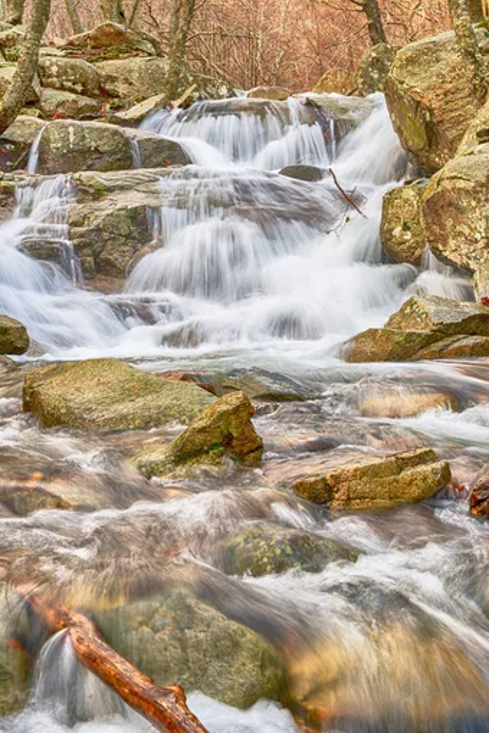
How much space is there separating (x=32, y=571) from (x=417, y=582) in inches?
65.4

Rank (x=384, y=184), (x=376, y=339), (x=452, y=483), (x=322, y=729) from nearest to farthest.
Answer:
1. (x=322, y=729)
2. (x=452, y=483)
3. (x=376, y=339)
4. (x=384, y=184)

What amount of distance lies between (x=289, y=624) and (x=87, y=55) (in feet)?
58.0

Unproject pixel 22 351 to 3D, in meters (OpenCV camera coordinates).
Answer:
(-2.32, -0.16, 8.21)

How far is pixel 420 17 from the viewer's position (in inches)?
889

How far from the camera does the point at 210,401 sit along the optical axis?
5.76 m

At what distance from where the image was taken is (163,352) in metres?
8.83

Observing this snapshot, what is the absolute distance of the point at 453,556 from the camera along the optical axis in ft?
12.3

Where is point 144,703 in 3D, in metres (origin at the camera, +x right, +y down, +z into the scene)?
(-0.29, 0.98, 2.33)

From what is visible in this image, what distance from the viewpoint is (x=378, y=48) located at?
16.9m

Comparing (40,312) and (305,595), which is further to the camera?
(40,312)

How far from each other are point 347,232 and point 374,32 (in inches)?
309

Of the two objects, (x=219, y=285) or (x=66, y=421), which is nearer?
(x=66, y=421)

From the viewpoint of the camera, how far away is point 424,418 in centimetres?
597

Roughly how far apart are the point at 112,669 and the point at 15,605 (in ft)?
1.96

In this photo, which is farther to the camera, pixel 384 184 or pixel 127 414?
pixel 384 184

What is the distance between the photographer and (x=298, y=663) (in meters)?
2.89

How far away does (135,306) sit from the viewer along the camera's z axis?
995cm

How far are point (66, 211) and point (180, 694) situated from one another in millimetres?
9788

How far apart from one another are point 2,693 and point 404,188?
8918 millimetres

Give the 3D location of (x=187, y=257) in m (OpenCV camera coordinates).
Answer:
(-0.79, -1.51, 10.92)

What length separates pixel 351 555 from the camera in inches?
146

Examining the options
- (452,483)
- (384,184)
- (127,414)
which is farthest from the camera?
(384,184)
